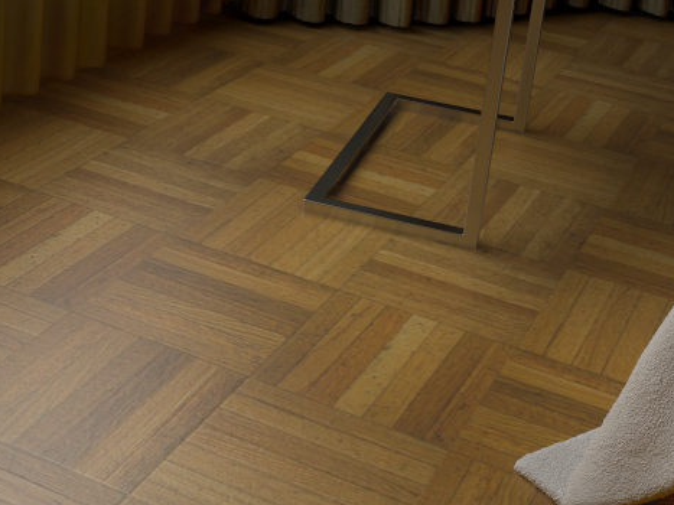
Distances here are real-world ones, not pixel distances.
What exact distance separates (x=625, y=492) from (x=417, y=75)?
1432 mm

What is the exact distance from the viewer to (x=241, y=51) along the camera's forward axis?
2.67 m

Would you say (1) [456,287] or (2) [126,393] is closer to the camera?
(2) [126,393]

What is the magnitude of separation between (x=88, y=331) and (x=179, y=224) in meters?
0.33

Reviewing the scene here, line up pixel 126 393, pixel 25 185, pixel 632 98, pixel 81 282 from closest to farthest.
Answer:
pixel 126 393 < pixel 81 282 < pixel 25 185 < pixel 632 98

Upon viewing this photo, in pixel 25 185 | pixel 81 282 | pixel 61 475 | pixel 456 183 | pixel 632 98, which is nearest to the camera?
pixel 61 475

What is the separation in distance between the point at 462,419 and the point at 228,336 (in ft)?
1.04

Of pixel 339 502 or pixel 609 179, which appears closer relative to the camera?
pixel 339 502

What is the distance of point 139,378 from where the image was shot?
1.57m

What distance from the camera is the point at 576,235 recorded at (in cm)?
205

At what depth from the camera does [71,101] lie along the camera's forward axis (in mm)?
2317

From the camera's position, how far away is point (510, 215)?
208 centimetres

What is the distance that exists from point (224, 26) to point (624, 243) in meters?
1.15

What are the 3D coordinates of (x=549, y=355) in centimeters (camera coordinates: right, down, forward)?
(28, 13, 172)

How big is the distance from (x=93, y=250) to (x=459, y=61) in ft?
3.91

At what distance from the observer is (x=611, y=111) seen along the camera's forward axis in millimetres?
2578

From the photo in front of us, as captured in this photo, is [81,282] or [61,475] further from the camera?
[81,282]

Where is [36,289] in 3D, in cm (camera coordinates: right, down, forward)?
(-40, 5, 172)

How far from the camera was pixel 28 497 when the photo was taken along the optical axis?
4.46 feet

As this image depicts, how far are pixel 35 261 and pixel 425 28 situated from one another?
1.43m

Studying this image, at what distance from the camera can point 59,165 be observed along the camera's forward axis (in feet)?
6.79

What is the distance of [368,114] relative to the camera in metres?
2.42

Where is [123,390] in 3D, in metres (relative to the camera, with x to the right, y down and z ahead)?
(-0.25, 0.16, 1.54)
